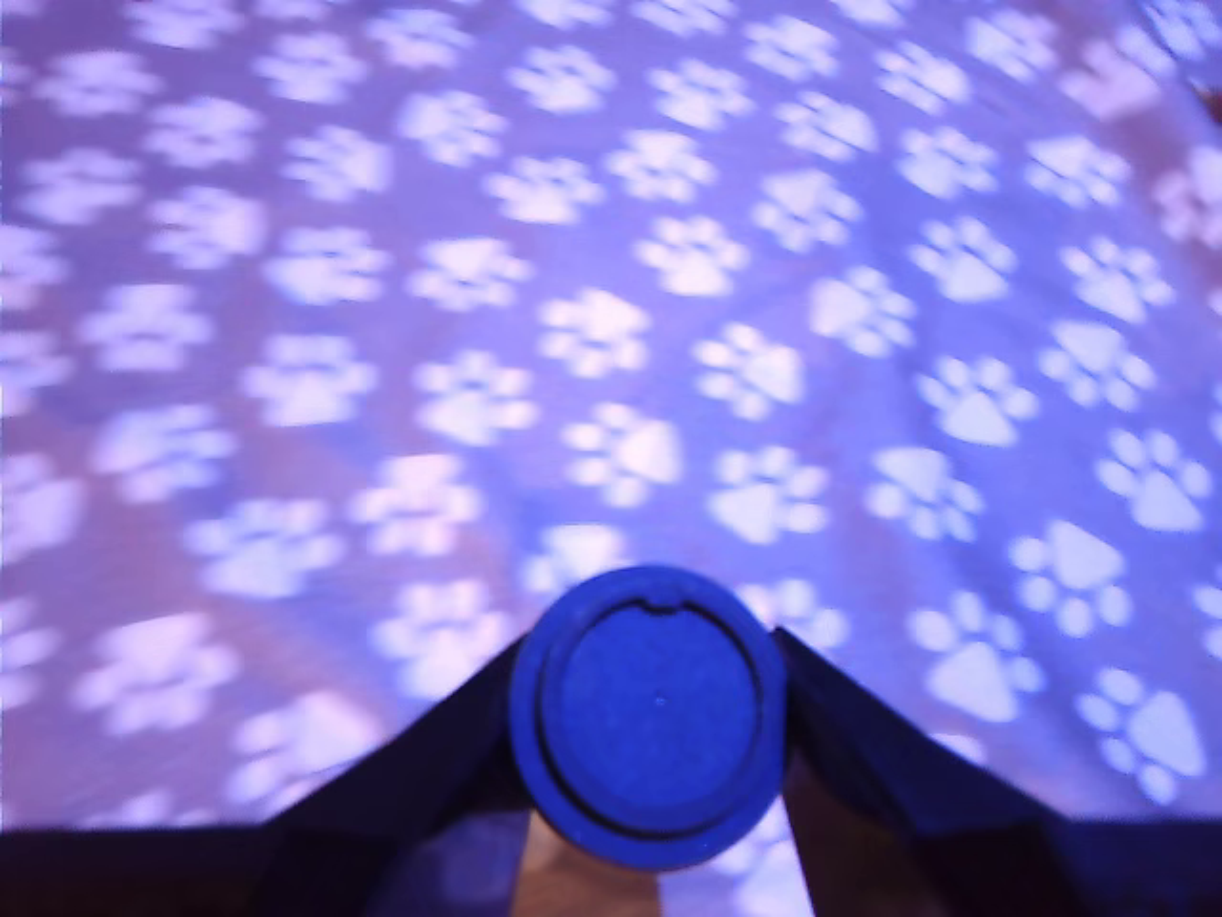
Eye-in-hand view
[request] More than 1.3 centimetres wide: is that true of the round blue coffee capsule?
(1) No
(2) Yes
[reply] (2) Yes
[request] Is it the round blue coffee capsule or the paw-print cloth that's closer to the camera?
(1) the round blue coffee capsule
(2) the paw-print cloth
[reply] (1) the round blue coffee capsule
